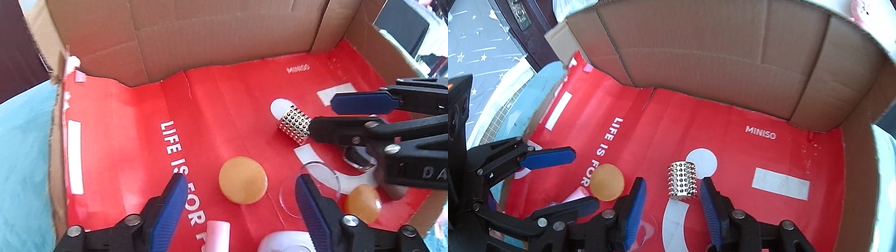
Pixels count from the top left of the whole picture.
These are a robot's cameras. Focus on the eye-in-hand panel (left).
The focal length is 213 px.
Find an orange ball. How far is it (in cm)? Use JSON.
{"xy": [363, 203], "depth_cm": 15.6}
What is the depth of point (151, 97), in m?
0.206
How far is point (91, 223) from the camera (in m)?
0.108
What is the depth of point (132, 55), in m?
0.177
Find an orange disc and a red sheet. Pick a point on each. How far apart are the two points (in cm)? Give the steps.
Orange disc: pixel (243, 185), depth ≈ 15.1 cm
Red sheet: pixel (131, 151), depth ≈ 16.4 cm
Difference across the image ≈ 9.6 cm
Depth difference = 16.4 − 15.1 = 1.3 cm
Distance = √(difference across the image² + depth difference²) = √(9.6² + 1.3²) = 9.7 cm
